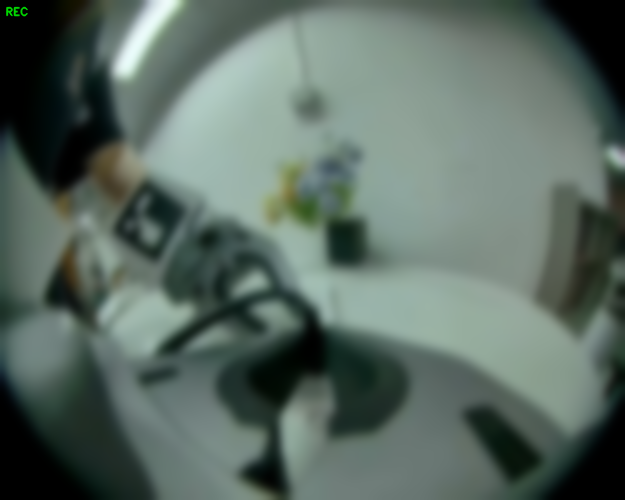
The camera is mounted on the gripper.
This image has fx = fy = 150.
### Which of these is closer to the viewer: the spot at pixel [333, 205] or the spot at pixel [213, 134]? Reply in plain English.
Checking the spot at pixel [333, 205] against the spot at pixel [213, 134], the one with less depth is the spot at pixel [333, 205].

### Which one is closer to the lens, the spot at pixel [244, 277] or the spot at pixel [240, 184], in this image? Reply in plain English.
In the comparison between the spot at pixel [244, 277] and the spot at pixel [240, 184], the closer to the camera is the spot at pixel [244, 277].

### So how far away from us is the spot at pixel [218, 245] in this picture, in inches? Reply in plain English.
The spot at pixel [218, 245] appears at a camera distance of 5.2 in.

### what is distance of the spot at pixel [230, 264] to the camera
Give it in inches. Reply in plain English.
The spot at pixel [230, 264] has a depth from the camera of 5.4 in.

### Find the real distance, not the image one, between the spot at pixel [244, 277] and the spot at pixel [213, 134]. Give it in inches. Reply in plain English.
Taking depth into account, the spot at pixel [244, 277] and the spot at pixel [213, 134] are 30.9 in apart.

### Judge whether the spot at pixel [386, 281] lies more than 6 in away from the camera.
yep

